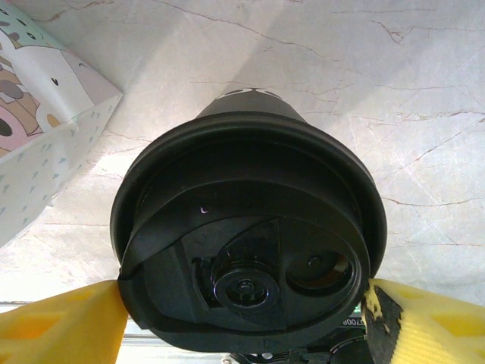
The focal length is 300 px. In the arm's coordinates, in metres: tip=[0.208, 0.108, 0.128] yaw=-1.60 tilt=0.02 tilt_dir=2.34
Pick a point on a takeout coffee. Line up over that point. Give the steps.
Takeout coffee: pixel (246, 227)
Where the gripper would land: (243, 295)
Gap right in the picture ≈ 0.000 m
Gap up in the picture ≈ 0.031 m
Picture right, in the arm's axes = (cos(yaw), sin(yaw)) = (cos(-1.60), sin(-1.60)) = (-0.029, -1.000)
Picture up, in the arm's axes = (-sin(yaw), cos(yaw)) = (1.000, -0.029)
Move = gap right * picture right + gap up * picture up = 0.000 * (-0.029, -1.000) + 0.031 * (1.000, -0.029) = (0.031, -0.001) m
New position = tip + move = (0.208, 0.108) + (0.031, -0.001) = (0.239, 0.107) m
Length of the move = sqrt(0.031^2 + (-0.001)^2) = 0.031 m
Lined up before moving (within 0.02 m)? 0.031 >= 0.02, so no
